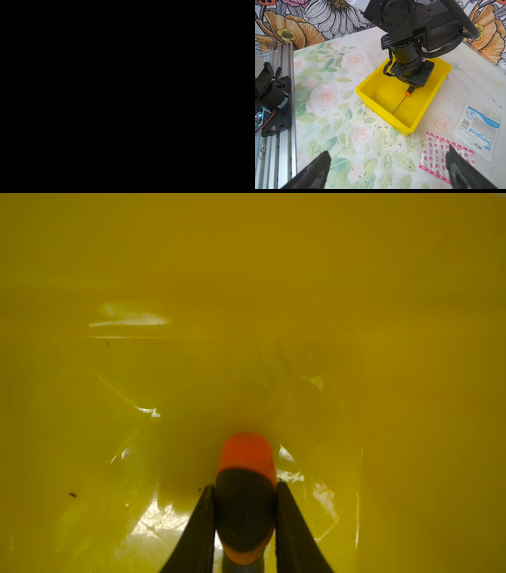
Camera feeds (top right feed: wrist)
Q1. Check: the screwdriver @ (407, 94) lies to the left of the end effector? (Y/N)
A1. N

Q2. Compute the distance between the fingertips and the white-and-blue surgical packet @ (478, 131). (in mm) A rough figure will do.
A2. 334

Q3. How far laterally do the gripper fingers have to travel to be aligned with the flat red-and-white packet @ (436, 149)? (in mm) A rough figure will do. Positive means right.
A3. +125

